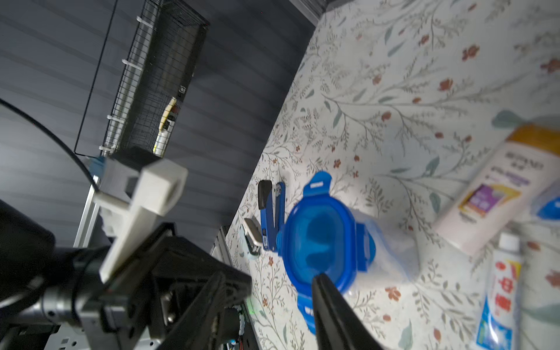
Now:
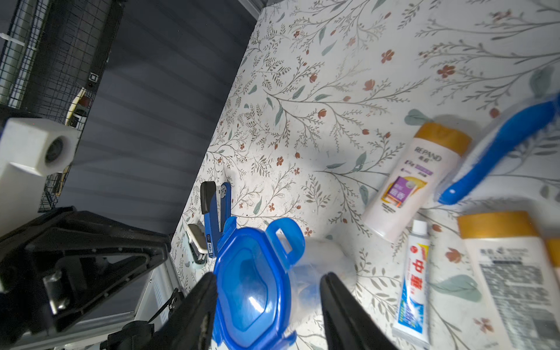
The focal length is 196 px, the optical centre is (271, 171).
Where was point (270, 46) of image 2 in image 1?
[329, 50]
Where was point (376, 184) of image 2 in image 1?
[452, 191]
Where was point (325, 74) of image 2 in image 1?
[391, 75]
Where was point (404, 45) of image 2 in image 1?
[493, 39]
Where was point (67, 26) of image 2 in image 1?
[163, 49]
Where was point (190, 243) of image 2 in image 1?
[245, 235]
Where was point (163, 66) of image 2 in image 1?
[230, 76]
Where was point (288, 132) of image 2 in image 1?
[347, 135]
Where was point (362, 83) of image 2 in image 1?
[436, 83]
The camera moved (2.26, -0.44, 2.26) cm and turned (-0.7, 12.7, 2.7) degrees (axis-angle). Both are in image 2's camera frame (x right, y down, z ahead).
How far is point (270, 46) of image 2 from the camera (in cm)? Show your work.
Match in image 1: (329, 50)
Lens distortion: small, but non-square pixels can throw off triangulation
Depth by eye ≈ 46.8 cm
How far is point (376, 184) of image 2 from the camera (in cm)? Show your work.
Match in image 1: (452, 191)
Lens distortion: small
Without the rotation = (452, 191) rotated by (0.7, -12.7, -2.7) degrees = (385, 179)
Shift in x = 385 − 376 = 9 px, too small to triangulate
Depth by eye ≈ 24.2 cm
